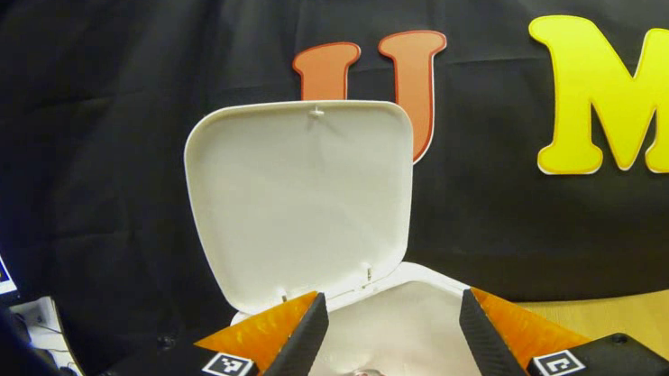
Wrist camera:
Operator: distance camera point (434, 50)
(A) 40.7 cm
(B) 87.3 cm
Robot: A
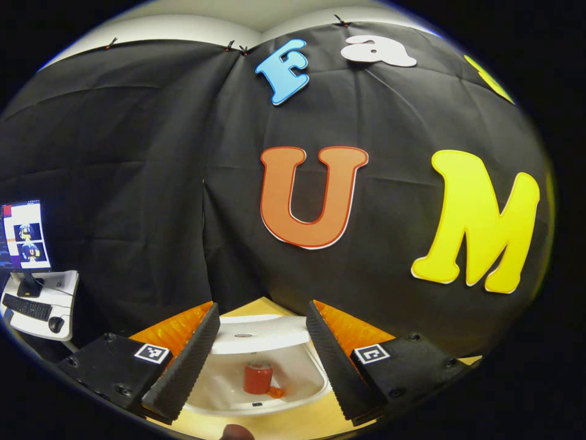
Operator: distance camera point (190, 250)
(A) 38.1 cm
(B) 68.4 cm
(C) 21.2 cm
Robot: B
